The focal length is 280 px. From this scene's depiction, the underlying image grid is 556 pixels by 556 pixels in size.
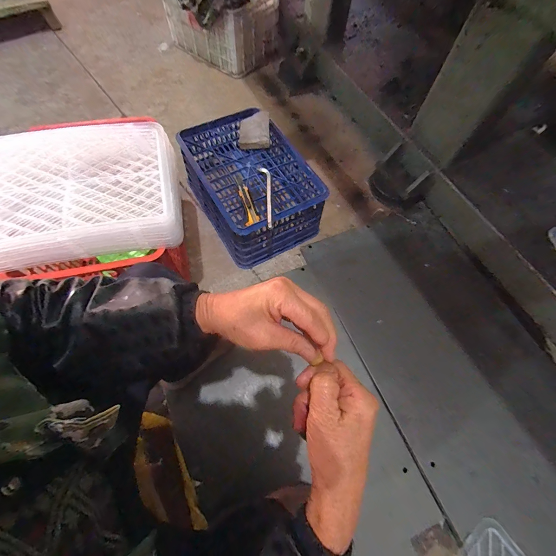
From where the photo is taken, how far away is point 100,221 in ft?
1.848

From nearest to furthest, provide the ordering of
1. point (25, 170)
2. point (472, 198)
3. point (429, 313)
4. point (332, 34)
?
point (25, 170) → point (429, 313) → point (472, 198) → point (332, 34)

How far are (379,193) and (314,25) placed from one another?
0.800m

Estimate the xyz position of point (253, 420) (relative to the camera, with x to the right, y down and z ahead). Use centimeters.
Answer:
(-6.6, 37.8, 74.2)

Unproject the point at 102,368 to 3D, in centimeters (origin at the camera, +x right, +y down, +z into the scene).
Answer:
(-18.4, 9.5, 29.5)

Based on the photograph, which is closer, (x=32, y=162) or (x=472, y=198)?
(x=32, y=162)

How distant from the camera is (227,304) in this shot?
0.288 meters

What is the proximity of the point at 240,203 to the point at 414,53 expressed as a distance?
3.325ft

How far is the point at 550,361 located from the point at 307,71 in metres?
1.426

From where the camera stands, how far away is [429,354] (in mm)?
786

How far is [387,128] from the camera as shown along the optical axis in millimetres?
1104

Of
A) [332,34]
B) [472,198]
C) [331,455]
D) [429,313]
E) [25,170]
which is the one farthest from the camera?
[332,34]

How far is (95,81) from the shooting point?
125.0 cm

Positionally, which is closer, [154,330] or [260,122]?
[154,330]

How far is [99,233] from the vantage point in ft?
1.818

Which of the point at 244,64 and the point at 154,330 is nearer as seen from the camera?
the point at 154,330

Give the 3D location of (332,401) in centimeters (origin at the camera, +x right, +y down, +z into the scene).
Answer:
(4.9, 11.2, 25.3)

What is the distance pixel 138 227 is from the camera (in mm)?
573

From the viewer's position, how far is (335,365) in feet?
0.929

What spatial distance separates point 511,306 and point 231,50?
61.01 inches

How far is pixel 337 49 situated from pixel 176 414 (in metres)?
1.437

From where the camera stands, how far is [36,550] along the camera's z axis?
0.559 feet

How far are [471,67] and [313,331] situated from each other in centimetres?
90.7
